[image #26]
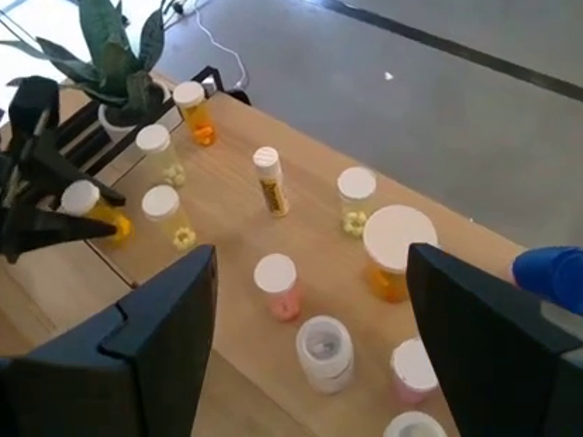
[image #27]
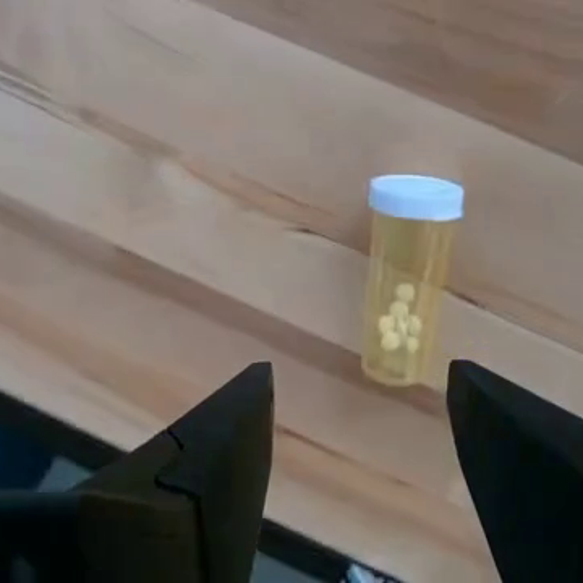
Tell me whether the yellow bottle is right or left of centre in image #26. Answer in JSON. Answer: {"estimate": "left"}
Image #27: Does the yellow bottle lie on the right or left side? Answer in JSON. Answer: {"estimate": "right"}
